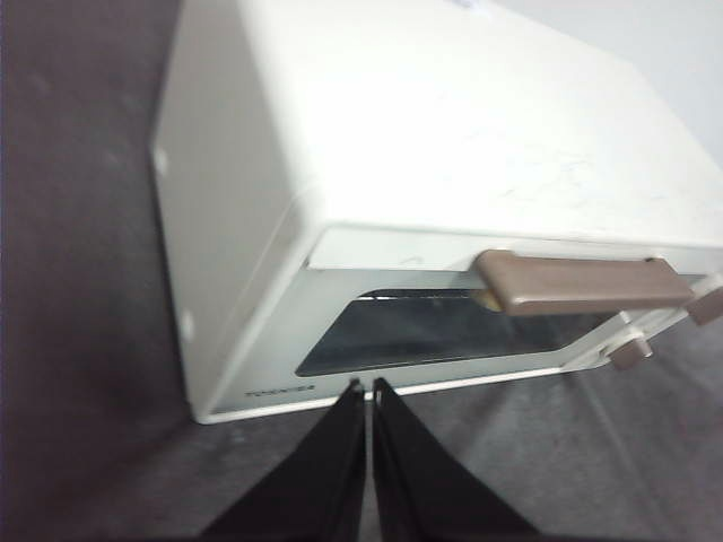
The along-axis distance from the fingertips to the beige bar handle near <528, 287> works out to 7.5 cm.
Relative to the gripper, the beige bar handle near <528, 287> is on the right.
